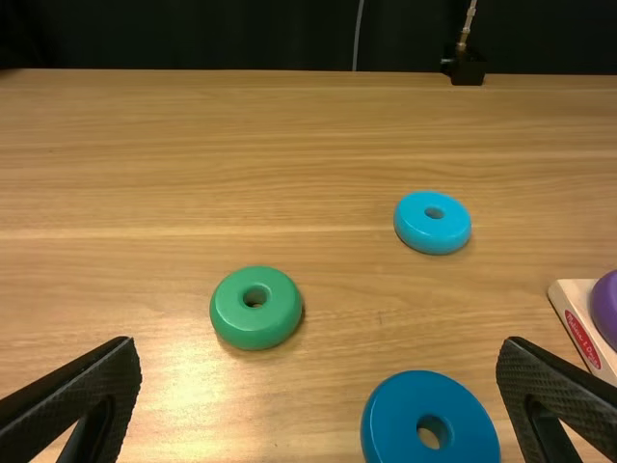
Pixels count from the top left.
1. Estimate the camera's range to the point at (x=557, y=301). [m]
0.252
2. which one closer to camera, the point at (x=308, y=67) or the point at (x=458, y=296)?
point at (x=458, y=296)
3. Quick sanity check: the point at (x=93, y=50) more than 0.2 metres out from the camera? Yes or no?
yes
4. distance from camera to the point at (x=463, y=162) in m?
0.396
5. What is the distance between the camera and the point at (x=281, y=27) in m?
0.557
6. What's the z-distance of the point at (x=93, y=69) from the camera in m?
0.552
